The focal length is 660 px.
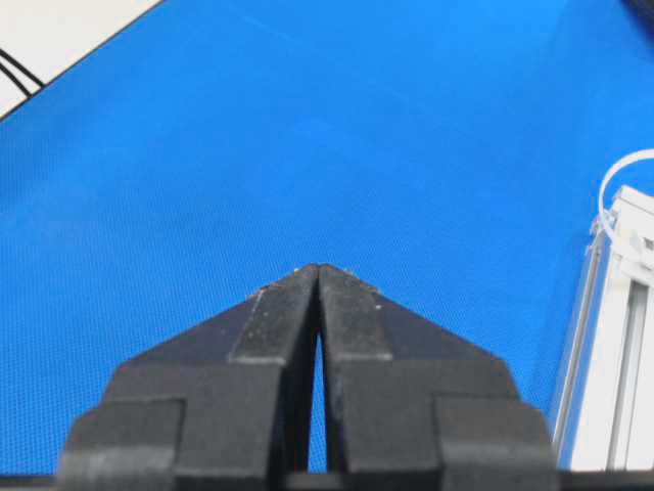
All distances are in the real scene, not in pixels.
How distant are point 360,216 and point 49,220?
132mm

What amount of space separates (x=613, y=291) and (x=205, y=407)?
0.235 meters

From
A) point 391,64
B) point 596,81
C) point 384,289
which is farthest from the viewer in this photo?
point 596,81

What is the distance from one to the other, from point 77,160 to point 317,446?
16.0 centimetres

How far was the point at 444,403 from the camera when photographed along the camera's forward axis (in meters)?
0.073

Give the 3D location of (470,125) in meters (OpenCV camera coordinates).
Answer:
(0.081, -0.071, 0.365)

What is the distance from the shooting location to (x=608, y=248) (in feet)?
0.942

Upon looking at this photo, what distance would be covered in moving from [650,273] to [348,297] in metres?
0.203

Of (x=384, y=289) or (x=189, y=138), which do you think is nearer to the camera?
(x=384, y=289)

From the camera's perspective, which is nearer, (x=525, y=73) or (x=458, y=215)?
(x=458, y=215)

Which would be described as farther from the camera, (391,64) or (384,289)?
(391,64)

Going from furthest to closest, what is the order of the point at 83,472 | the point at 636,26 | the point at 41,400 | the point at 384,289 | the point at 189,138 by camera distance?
the point at 636,26 → the point at 189,138 → the point at 384,289 → the point at 41,400 → the point at 83,472

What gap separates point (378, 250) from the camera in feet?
0.962

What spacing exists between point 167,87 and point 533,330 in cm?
20.8

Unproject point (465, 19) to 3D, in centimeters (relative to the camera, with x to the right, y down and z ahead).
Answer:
(9.4, -15.5, 43.7)

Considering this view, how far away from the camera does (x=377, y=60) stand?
1.261 feet

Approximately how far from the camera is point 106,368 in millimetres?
231

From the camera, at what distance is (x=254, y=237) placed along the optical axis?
0.926 ft

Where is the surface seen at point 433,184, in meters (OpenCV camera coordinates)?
(0.055, -0.035, 0.328)

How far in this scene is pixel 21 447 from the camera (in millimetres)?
208

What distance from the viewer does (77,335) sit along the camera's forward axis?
0.237 meters

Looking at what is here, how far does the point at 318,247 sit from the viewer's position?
28.6 centimetres

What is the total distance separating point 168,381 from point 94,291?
0.185 m
